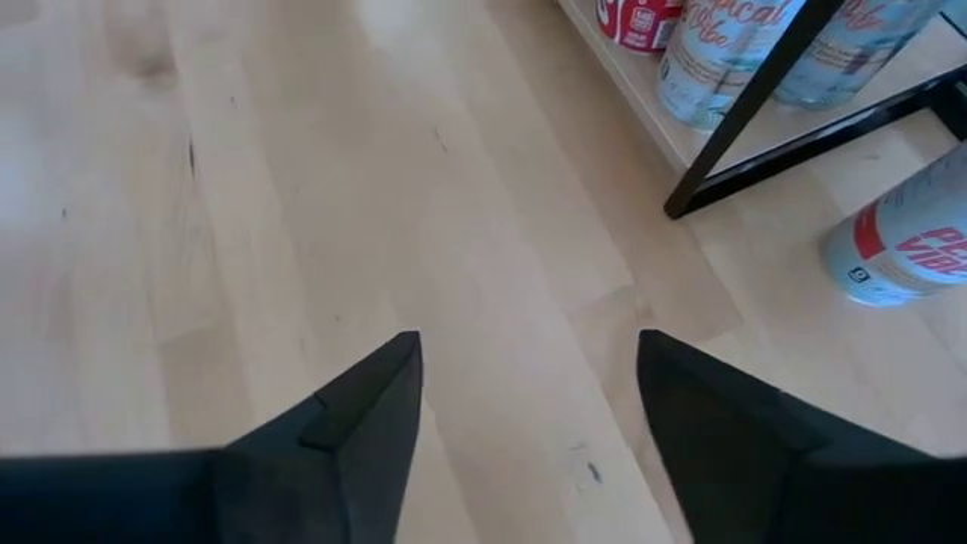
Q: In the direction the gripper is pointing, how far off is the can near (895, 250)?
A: ~137 mm
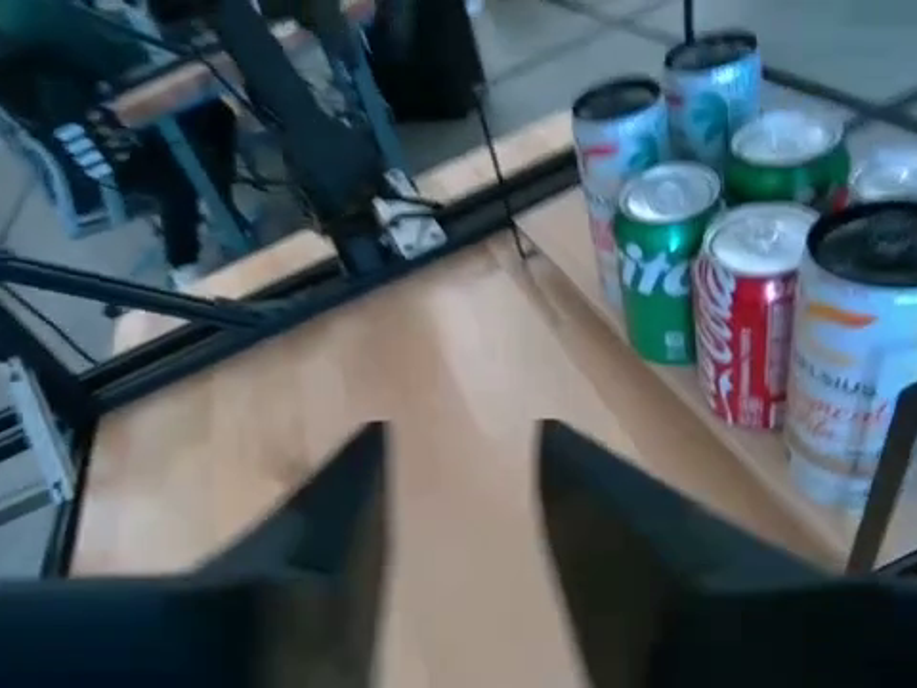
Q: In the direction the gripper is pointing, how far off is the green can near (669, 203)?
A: ~257 mm
